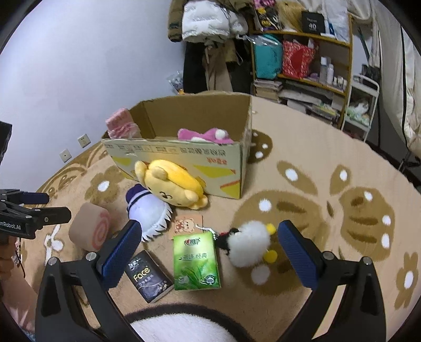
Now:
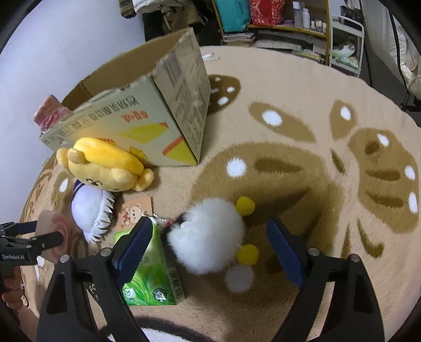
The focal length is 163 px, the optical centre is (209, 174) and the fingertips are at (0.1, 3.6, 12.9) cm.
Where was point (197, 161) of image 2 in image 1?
[240, 196]
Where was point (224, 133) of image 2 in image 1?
[259, 180]
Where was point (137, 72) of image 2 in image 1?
[199, 117]
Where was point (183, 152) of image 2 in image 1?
[234, 189]
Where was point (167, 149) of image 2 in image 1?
[224, 185]
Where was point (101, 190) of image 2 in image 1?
[164, 202]
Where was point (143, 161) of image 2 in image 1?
[203, 188]
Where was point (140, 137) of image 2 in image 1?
[210, 173]
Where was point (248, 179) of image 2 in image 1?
[272, 214]
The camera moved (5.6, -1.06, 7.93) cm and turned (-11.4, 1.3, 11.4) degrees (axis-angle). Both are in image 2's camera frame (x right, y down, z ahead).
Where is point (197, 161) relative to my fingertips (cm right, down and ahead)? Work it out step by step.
Match in image 1: (240, 196)
Lens distortion: small
Corrected for the turn = (240, 196) rotated by (11.4, -1.3, -11.4) degrees = (237, 157)
Shift in x = 237 − 197 = 40 px
Pixels from centre = 237 − 209 = 28 px
Depth = (focal length × move right − pixels from centre × move ahead) ÷ shift = (163 × 5.6 − 28 × 7.93) ÷ 40 = (912.8 − 222.04) ÷ 40 = 690.76 ÷ 40 = 17.3 cm
Right of the camera = (x − centre x) × depth ÷ focal length = (197 − 209) × 17.3 ÷ 163 = -1.3 cm
Down from the camera = (y − centre y) × depth ÷ focal length = (161 − 174) × 17.3 ÷ 163 = -1.4 cm
From the fingertips = (right, down, depth) − fingertips = (-1.3, -1.4, 17.3) − (0.1, 3.6, 12.9) = (-1.4, -5.0, 4.4) cm
If I closed now, would that point be between the fingertips? no
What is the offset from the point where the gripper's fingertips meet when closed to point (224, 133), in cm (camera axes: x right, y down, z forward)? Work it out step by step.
Match in image 1: (259, 180)
Lens distortion: small
Corrected for the turn = (259, 180) rotated by (11.4, -1.3, -11.4) degrees = (253, 138)
Shift in x = 253 − 224 = 29 px
Pixels from centre = 253 − 209 = 44 px
Depth = (focal length × move right − pixels from centre × move ahead) ÷ shift = (163 × 5.6 − 44 × 7.93) ÷ 29 = (912.8 − 348.92) ÷ 29 = 563.88 ÷ 29 = 19.4 cm
Right of the camera ≈ 1.9 cm
Down from the camera ≈ -5.1 cm
From the fingertips = (right, down, depth) − fingertips = (1.9, -5.1, 19.4) − (0.1, 3.6, 12.9) = (1.8, -8.7, 6.5) cm
If I closed now, would that point be between the fingertips? no
